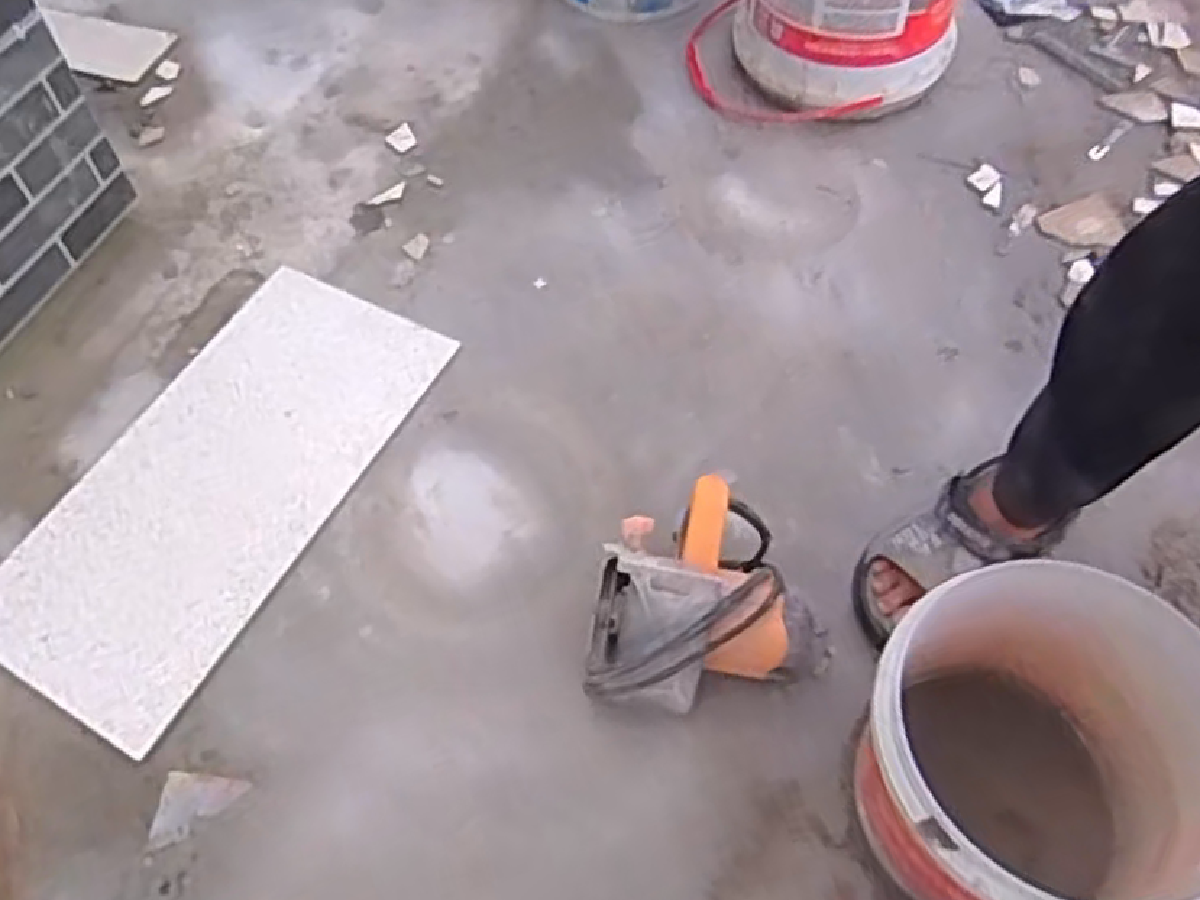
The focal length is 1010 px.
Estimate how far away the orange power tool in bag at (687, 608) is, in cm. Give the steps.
Endpoints: (693, 486), (693, 703)
Physical span ≈ 21.7 cm
Span in pixels = 703 - 486 = 217 px
Depth = focal length × physical span / span in pixels = 1010 × 21.7 / 217 = 101.0 cm
